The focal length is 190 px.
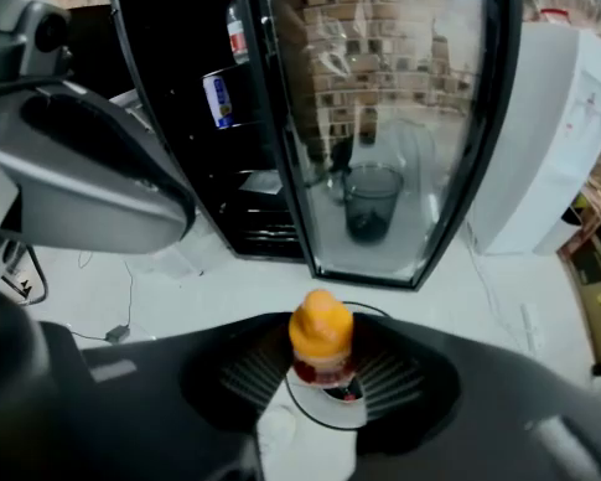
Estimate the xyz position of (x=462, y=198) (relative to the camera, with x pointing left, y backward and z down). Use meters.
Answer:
(-0.300, -0.268, -0.074)

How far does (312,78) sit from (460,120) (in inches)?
9.58

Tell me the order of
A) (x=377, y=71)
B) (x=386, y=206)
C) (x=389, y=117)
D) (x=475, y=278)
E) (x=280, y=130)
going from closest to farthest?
(x=377, y=71) → (x=389, y=117) → (x=280, y=130) → (x=386, y=206) → (x=475, y=278)

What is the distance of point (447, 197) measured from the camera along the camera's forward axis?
295 millimetres

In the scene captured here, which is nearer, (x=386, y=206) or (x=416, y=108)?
(x=416, y=108)

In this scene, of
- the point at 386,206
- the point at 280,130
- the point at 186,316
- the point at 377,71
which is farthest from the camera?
the point at 186,316

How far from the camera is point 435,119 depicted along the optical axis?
21.6 centimetres

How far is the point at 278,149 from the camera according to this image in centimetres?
31.2

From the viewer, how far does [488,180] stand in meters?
0.471

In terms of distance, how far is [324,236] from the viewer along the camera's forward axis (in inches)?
20.02

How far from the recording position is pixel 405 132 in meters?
0.250

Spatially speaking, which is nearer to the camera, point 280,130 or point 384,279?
point 280,130

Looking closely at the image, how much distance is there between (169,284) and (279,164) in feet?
2.885

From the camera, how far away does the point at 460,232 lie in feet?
2.116

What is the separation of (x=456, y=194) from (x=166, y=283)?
1172 mm

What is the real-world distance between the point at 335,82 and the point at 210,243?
0.935 metres

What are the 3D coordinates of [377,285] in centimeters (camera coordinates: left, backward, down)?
(-25.6, -59.0, 15.5)

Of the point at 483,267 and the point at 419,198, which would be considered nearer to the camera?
the point at 419,198

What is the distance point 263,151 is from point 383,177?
56.5 centimetres

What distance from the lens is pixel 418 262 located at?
469mm

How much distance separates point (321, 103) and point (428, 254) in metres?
0.430

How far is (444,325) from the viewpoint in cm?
47.2

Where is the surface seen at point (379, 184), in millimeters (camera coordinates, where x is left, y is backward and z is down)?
(-157, -340, -112)
